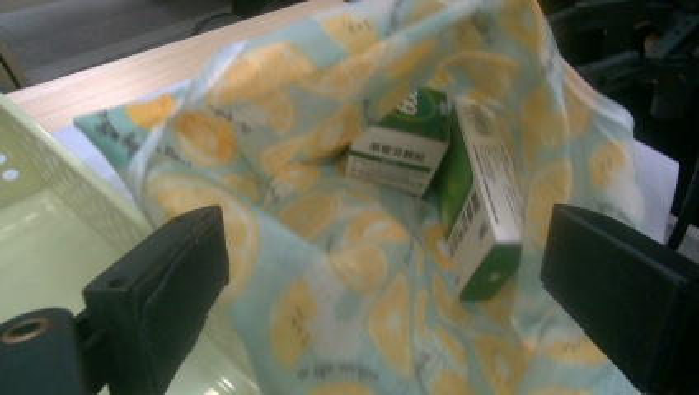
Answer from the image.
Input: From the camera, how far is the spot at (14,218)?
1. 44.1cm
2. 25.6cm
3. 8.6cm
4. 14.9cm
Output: 2
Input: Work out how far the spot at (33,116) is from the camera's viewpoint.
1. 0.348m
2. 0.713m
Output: 1
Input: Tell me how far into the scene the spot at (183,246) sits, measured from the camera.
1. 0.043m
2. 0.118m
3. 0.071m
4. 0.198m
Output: 3
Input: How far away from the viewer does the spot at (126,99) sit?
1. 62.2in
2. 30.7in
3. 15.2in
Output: 3
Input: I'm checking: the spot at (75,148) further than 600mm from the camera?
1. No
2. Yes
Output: 1
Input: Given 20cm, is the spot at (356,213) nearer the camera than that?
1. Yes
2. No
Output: 2
